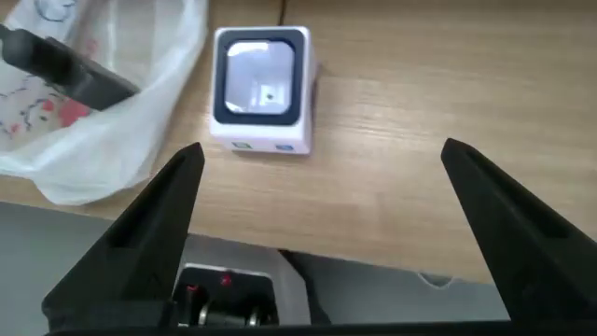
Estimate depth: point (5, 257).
~1.162 m.
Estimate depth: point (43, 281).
~1.125 m.
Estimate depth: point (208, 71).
~0.361 m.
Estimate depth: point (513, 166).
~0.298 m.
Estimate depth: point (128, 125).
~0.297 m.
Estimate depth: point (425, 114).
~0.317 m.
